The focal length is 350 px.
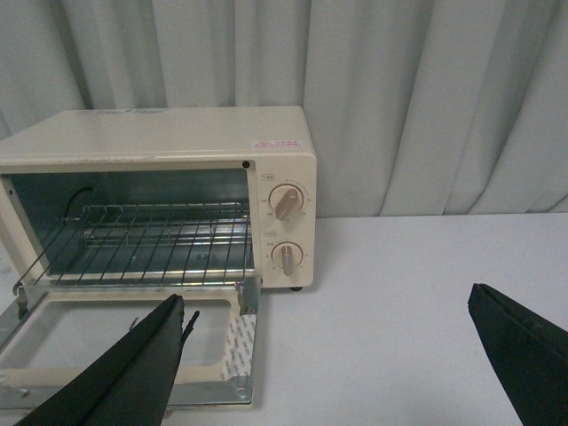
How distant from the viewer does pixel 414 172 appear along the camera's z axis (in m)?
0.576

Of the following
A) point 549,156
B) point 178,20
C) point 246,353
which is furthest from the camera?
point 549,156

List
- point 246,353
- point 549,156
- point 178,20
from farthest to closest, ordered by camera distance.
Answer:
point 549,156 → point 178,20 → point 246,353

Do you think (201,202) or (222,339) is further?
(201,202)

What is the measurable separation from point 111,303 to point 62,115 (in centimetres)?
27.1

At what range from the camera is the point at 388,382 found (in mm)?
365

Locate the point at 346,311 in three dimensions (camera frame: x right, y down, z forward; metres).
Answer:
(0.079, 0.120, 0.451)

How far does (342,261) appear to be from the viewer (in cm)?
53.9

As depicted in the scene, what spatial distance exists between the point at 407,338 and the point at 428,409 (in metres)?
0.085

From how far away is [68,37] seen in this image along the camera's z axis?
1.602 ft

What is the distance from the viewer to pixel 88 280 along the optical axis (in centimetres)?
42.8

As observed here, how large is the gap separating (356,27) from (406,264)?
13.44 inches

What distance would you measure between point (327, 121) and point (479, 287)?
468 millimetres

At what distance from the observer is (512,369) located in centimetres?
8.4

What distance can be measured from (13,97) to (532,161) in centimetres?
78.7

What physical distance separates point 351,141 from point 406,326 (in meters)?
0.289

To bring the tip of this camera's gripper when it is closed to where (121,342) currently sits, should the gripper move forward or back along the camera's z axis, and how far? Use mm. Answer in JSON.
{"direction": "back", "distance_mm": 22}

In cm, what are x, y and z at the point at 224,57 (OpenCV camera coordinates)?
(-8.4, -22.2, 48.8)

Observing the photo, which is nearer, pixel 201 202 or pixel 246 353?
pixel 246 353

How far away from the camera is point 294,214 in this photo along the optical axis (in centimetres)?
38.8

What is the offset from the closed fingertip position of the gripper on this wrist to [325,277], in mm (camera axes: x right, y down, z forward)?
(50, 63, 406)

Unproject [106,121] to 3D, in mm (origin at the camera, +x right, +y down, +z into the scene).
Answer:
(-235, -127, 463)

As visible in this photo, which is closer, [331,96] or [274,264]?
[274,264]

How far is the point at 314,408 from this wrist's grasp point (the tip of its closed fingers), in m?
0.291

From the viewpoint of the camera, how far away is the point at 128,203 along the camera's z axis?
562 millimetres

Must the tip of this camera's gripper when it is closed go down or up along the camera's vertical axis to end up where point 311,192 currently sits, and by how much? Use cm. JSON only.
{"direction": "up", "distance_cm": 4.9}

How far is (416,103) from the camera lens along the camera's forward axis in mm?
502
